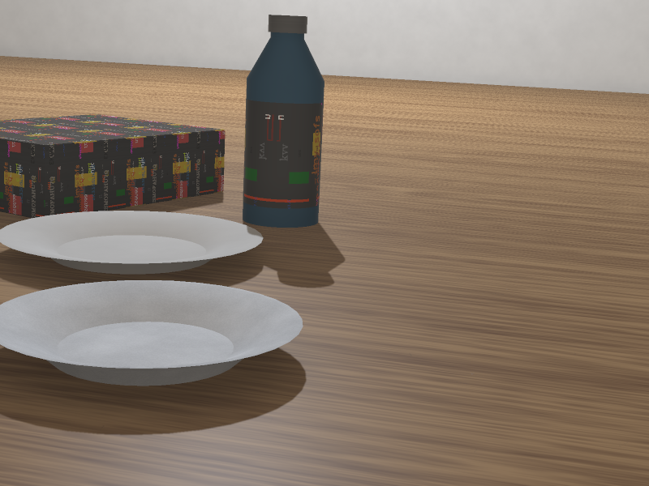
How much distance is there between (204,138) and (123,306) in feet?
1.364

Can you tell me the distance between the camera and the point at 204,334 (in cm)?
51.2

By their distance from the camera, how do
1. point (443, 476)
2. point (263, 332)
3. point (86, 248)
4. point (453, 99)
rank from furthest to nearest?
point (453, 99), point (86, 248), point (263, 332), point (443, 476)

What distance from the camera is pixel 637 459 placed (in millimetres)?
395

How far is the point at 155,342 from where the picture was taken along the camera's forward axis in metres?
0.497

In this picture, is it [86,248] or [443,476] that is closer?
[443,476]

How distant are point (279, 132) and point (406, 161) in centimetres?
47.2

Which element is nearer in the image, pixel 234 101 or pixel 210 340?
pixel 210 340

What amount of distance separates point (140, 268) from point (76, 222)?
0.121m

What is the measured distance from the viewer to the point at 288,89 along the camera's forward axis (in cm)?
78.9

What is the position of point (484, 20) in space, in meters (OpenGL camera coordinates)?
(0.484, 0.673, -3.163)

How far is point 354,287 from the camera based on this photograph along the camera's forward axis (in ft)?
2.087

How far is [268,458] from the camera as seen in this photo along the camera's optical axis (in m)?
0.381

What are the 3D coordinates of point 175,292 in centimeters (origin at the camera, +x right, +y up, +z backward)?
(-7.8, -2.6, -54.8)

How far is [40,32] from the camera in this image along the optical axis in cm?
355.0

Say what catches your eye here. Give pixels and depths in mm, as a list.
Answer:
- bottle (283, 130): 795 mm

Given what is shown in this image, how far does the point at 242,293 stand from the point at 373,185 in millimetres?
519

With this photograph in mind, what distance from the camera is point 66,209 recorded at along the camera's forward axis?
0.809 metres
